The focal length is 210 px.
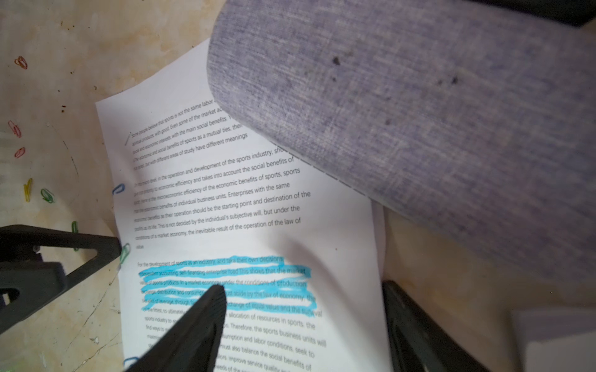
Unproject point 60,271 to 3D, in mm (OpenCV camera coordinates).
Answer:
(-134, 46, 116)

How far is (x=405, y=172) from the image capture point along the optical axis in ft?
0.215

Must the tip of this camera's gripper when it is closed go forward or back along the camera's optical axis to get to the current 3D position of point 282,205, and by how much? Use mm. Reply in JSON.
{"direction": "forward", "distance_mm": 24}

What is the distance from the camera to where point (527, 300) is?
3.14 inches

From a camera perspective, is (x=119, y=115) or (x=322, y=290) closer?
(x=322, y=290)

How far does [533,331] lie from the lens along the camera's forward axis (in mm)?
78

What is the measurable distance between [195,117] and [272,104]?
8.8cm

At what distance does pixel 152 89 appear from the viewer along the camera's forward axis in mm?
160

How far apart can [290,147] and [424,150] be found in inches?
1.80

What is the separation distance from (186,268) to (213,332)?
76 mm

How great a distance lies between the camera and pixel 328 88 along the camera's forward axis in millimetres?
71

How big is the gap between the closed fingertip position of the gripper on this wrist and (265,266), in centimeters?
3.6

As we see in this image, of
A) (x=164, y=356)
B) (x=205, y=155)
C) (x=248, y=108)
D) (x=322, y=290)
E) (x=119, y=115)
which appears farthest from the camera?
(x=119, y=115)

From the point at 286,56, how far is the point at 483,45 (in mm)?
59

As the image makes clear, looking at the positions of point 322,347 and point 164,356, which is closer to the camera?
point 164,356

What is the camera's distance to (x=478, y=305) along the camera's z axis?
86 mm

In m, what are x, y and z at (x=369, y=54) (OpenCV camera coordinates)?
(0.022, -0.038, 0.066)

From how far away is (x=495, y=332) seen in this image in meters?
0.084

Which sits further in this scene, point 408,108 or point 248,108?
point 248,108

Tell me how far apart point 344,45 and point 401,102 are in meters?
0.026

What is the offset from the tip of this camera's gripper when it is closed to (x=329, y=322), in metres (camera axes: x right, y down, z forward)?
(0.015, 0.018, 0.015)

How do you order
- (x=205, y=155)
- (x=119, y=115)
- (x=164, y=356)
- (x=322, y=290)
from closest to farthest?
(x=164, y=356) → (x=322, y=290) → (x=205, y=155) → (x=119, y=115)

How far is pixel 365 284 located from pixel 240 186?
0.087 metres

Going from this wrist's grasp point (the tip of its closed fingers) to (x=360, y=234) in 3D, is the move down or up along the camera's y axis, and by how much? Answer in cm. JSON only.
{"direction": "up", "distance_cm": 2.7}

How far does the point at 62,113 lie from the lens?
21.4 centimetres

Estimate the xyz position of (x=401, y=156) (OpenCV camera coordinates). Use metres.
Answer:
(0.032, -0.008, 0.065)

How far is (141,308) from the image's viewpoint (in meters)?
0.168
